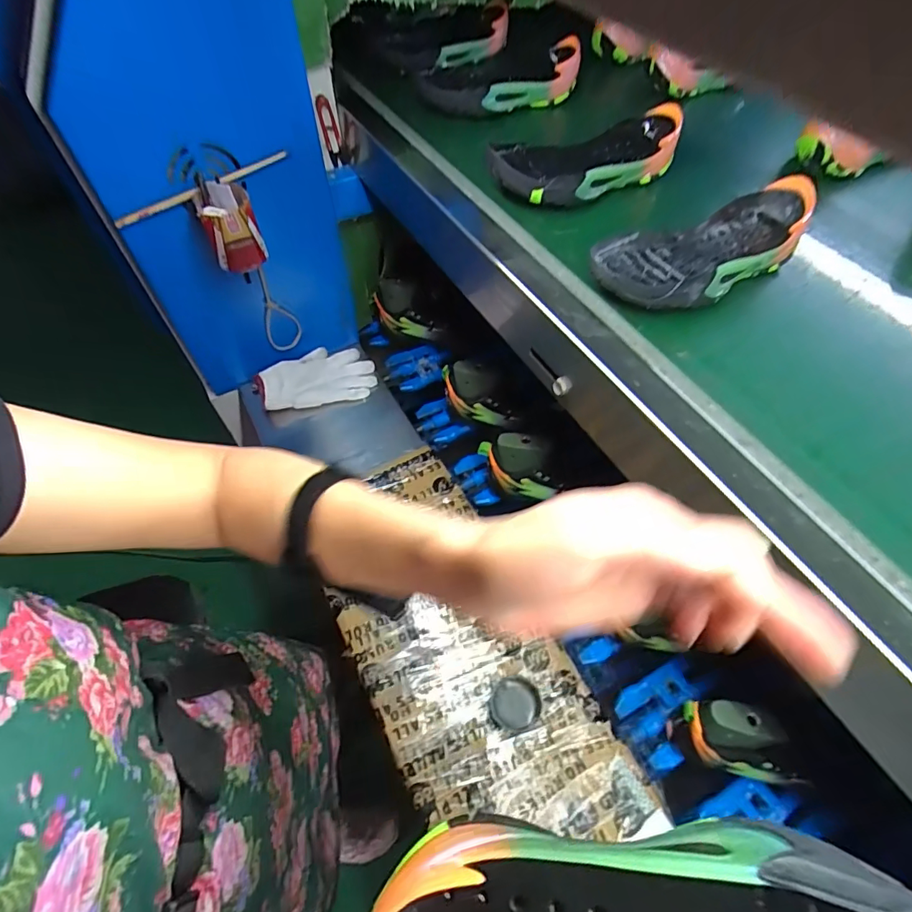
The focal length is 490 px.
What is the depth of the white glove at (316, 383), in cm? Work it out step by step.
Edges: (256, 388), (375, 368)
Real size ~ 21.4 cm
Size in the image = sqrt((375 - 256)**2 + (388 - 368)**2) = 121 px
Distance from the camera = focal length * real size / size in the image = 490 * 21.4 / 121 = 86.7 cm
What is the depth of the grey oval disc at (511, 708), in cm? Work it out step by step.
Edges: (515, 675), (515, 734)
Real size ~ 7.1 cm
Size in the image = 734 - 675 = 59 px
Distance from the camera = focal length * real size / size in the image = 490 * 7.1 / 59 = 59.0 cm
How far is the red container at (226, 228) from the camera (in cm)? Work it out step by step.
Edges: (213, 180), (247, 274)
Real size ~ 13.0 cm
Size in the image = sqrt((247 - 213)**2 + (274 - 180)**2) = 100 px
Distance from the camera = focal length * real size / size in the image = 490 * 13.0 / 100 = 63.7 cm
